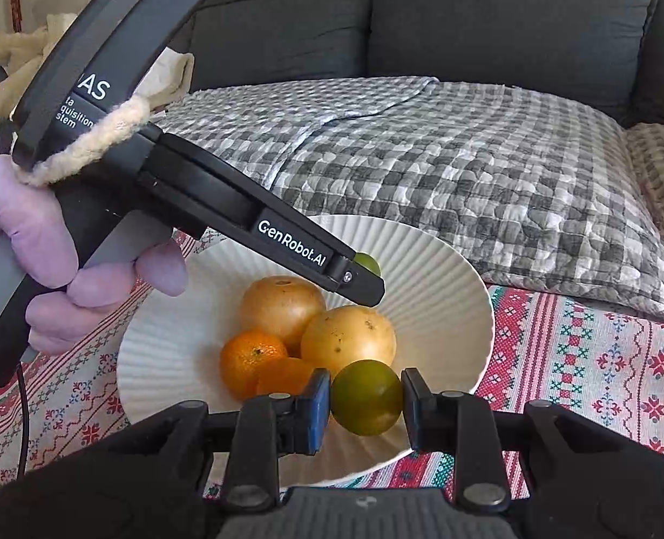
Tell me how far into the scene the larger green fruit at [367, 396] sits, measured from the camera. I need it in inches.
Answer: I'd estimate 5.4 in.
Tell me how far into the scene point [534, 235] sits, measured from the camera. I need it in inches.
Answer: I'd estimate 9.8 in.
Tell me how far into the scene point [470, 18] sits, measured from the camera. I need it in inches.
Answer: I'd estimate 24.2 in.
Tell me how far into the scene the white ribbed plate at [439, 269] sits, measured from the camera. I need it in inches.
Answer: I'd estimate 9.4 in.
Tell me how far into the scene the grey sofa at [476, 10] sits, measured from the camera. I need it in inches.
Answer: I'd estimate 23.7 in.
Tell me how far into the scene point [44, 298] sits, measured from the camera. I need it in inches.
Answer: I'd estimate 4.9 in.
